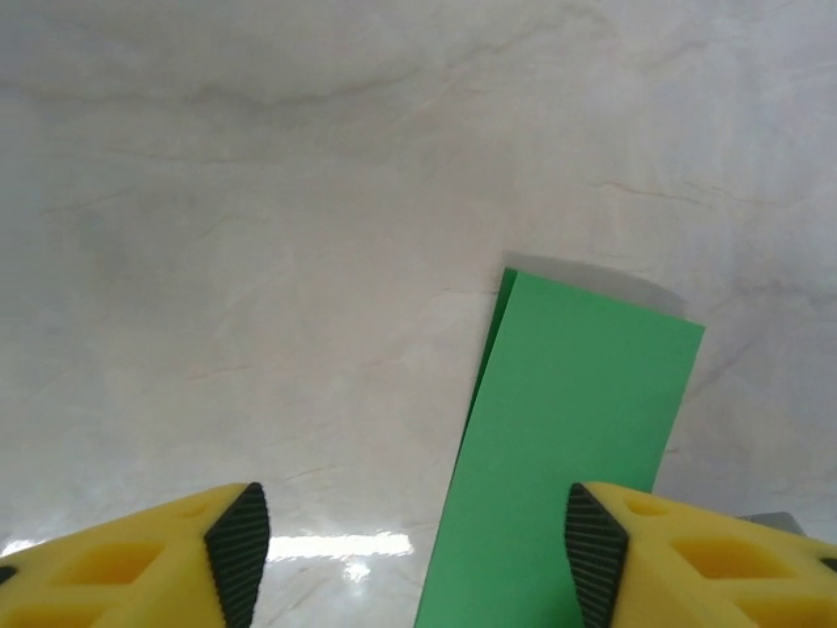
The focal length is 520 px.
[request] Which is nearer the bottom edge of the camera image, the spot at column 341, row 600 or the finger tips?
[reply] the spot at column 341, row 600
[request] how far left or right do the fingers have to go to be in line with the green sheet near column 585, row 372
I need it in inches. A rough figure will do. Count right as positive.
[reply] 3
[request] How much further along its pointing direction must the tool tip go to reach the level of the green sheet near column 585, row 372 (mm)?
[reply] 101
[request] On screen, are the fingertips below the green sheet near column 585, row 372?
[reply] yes
